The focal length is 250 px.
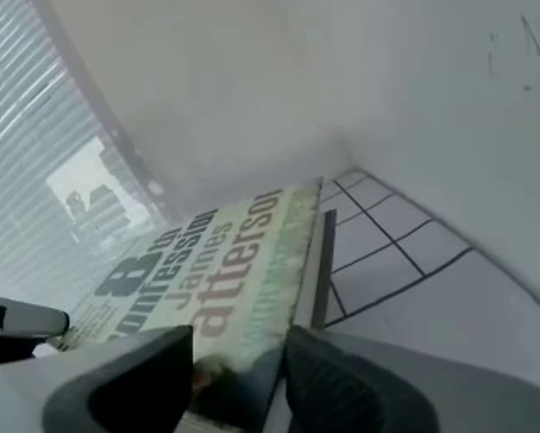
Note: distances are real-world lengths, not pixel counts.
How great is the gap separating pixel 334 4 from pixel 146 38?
0.252 metres

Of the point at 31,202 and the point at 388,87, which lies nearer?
the point at 388,87

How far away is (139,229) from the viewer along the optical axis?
0.397 meters

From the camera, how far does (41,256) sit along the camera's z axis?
0.398 meters

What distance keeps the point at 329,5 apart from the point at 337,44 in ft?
0.128

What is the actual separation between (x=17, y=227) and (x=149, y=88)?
0.400 meters

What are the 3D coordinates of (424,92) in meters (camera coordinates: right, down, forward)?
(0.104, -0.081, 0.149)

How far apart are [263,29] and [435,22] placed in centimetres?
25.3

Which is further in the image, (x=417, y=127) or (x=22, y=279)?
(x=22, y=279)

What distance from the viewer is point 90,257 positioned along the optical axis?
1.343 feet

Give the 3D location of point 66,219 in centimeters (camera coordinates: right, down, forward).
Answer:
(-36.3, 0.7, 37.5)

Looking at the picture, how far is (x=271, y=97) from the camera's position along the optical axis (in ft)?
1.072

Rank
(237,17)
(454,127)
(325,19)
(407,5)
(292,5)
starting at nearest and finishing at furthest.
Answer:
(407,5) < (454,127) < (325,19) < (292,5) < (237,17)

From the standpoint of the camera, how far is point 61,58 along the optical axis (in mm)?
268

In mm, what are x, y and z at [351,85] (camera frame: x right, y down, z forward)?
(85, -133, 241)

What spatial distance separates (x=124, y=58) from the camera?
0.928 feet

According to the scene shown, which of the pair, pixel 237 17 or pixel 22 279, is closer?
pixel 237 17

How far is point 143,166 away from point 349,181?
293 mm

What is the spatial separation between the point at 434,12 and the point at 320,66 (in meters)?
0.194

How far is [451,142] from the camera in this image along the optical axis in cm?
15.0

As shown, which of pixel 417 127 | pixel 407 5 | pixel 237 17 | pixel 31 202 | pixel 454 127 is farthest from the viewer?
pixel 31 202

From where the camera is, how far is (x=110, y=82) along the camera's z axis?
29.3cm

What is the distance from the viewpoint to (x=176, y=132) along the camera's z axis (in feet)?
1.092
